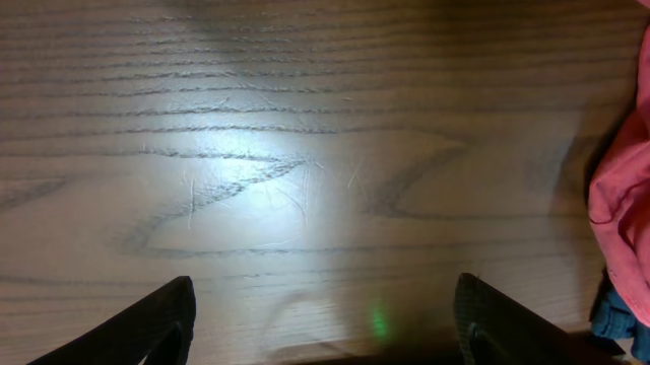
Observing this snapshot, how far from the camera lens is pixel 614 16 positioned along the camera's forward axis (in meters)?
0.141

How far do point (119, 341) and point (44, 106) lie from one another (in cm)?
12.2

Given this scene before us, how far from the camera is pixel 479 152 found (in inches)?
6.75

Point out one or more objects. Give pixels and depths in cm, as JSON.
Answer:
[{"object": "red cloth", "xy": [621, 193], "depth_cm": 18.3}]

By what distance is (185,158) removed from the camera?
0.155m

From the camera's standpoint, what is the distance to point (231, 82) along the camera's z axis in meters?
0.138

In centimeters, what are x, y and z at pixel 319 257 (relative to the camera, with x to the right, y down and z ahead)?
(-0.2, 4.6, 20.1)

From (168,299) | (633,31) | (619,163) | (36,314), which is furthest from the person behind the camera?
(36,314)

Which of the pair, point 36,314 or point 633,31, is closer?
point 633,31

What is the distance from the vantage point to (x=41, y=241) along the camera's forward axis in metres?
0.172

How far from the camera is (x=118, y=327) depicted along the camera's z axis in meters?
0.064

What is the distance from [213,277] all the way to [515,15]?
205 mm

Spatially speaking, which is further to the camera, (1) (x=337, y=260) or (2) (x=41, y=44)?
(1) (x=337, y=260)

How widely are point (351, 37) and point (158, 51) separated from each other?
77 mm

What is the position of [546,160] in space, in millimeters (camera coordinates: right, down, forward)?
(123, -11, 179)

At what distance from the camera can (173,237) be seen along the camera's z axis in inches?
7.09

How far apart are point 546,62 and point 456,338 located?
8.73 inches

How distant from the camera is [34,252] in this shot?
0.574 feet
